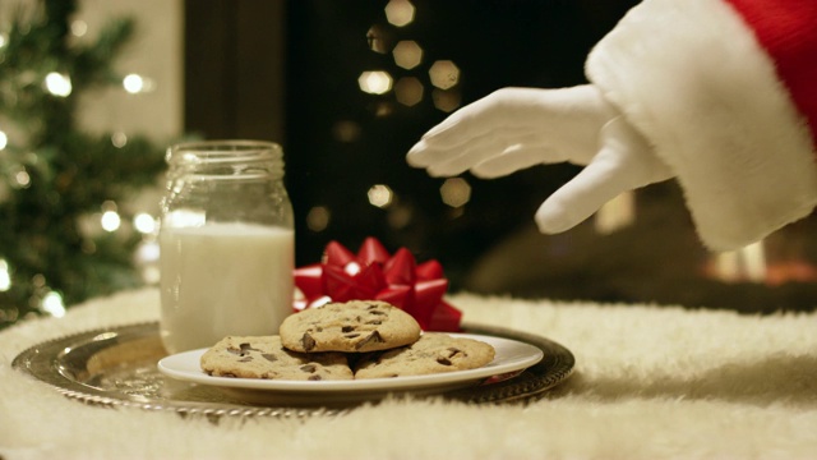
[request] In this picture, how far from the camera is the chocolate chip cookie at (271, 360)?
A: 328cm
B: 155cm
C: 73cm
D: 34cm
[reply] C
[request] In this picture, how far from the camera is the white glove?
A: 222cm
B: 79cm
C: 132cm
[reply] B
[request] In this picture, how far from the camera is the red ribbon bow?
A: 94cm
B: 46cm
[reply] A
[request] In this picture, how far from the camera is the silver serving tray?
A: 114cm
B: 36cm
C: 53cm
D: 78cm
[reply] D
